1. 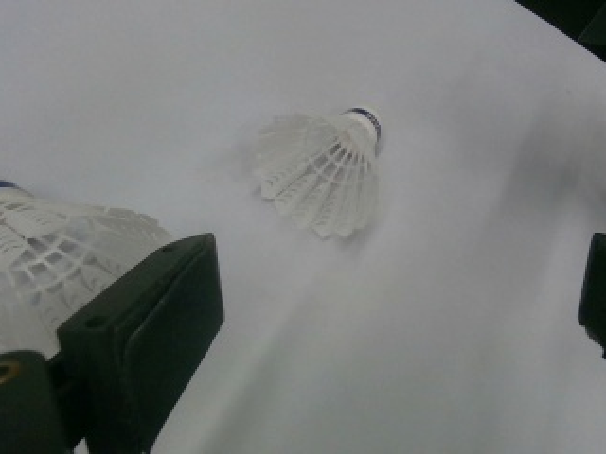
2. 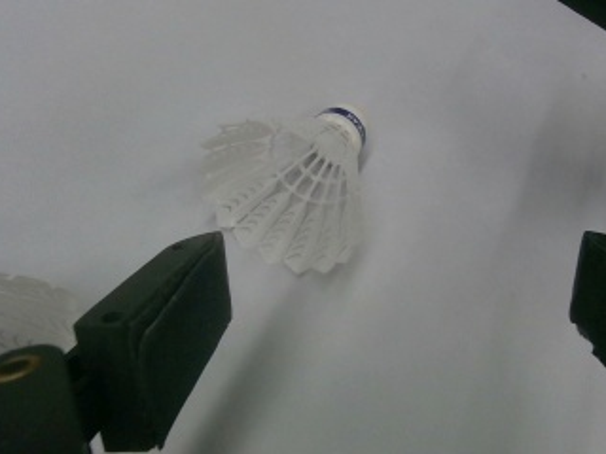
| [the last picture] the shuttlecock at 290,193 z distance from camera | 184 mm |
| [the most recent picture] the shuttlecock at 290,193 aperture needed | 68 mm |
